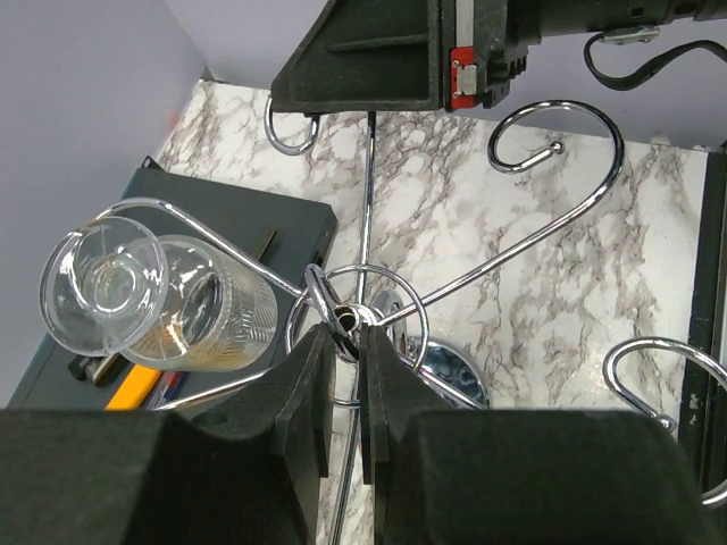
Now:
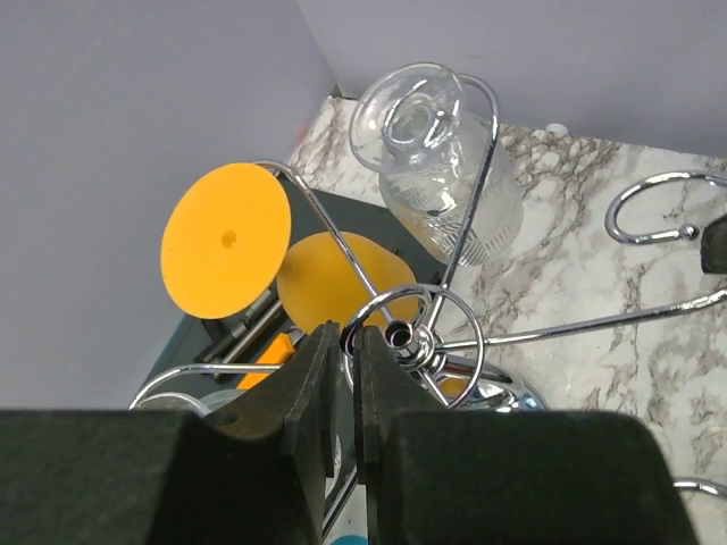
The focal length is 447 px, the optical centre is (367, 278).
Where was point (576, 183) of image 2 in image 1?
[441, 158]
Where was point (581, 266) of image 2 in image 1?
[449, 234]
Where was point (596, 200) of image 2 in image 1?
[459, 173]
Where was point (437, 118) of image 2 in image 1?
moved
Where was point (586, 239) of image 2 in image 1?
[452, 208]
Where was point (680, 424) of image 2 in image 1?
[536, 364]
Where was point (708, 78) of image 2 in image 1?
[539, 60]
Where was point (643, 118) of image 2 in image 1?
hidden
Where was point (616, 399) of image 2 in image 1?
[484, 350]
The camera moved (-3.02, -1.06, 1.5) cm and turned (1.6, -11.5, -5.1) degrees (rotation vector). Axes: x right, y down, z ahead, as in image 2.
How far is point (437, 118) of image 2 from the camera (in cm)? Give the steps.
Match in image 1: it moved, so can't triangulate
Estimated depth ≈ 19.9 cm
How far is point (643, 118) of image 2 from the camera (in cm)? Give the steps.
Match in image 1: hidden, so can't triangulate
Estimated depth ≈ 52.0 cm
